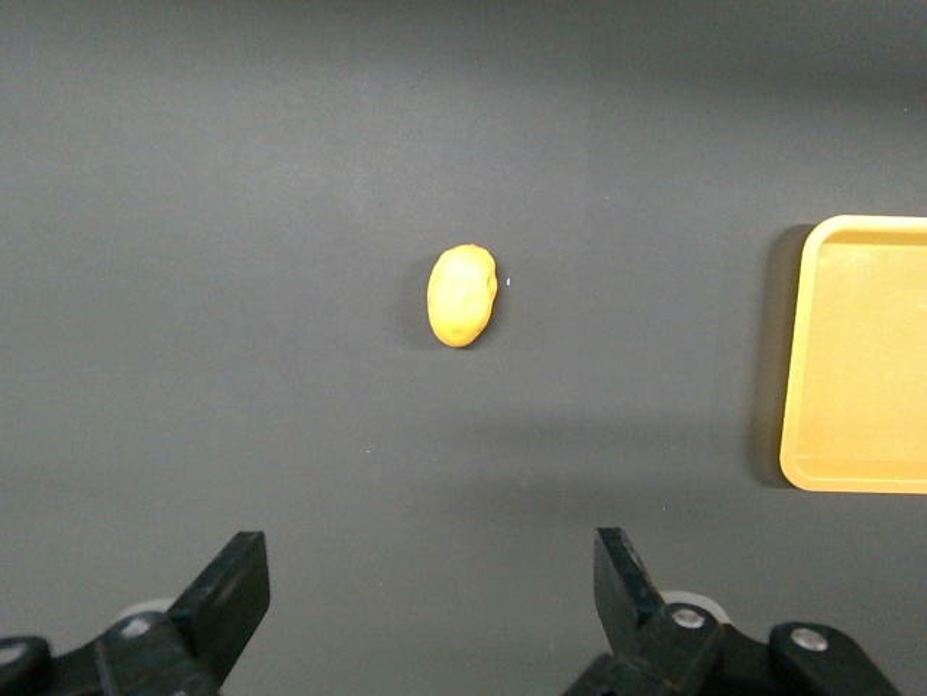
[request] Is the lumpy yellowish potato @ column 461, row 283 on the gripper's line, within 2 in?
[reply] Nope.
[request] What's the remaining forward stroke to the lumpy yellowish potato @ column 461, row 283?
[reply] About 13.2 in.
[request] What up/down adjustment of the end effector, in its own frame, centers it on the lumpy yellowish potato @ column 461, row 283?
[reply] Up 3.7 in.
